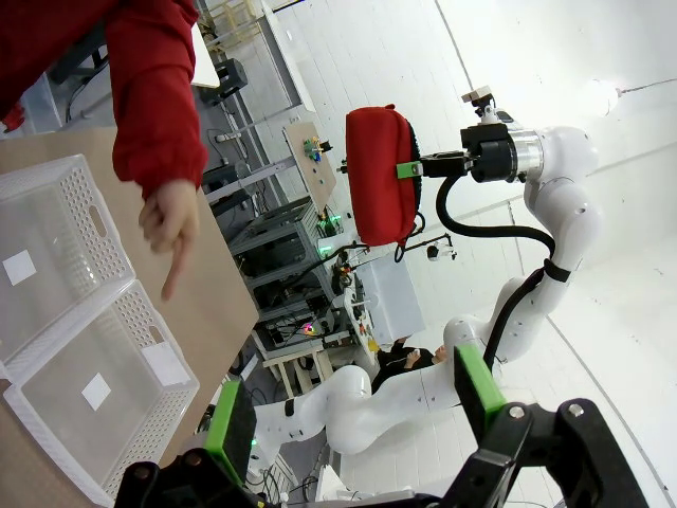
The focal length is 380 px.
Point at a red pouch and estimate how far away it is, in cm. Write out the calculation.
Position in the image: (379, 134)
Edge pixels: (377, 107), (391, 243)
Span in pixels = √((391 - 377)² + (243 - 107)²) = 137 px
Physical span ≈ 20.6 cm
Depth = focal length · physical span / span in pixels = 380 · 20.6 / 137 = 57.1 cm
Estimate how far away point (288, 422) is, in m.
0.89
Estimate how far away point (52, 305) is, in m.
0.43
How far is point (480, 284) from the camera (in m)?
4.23
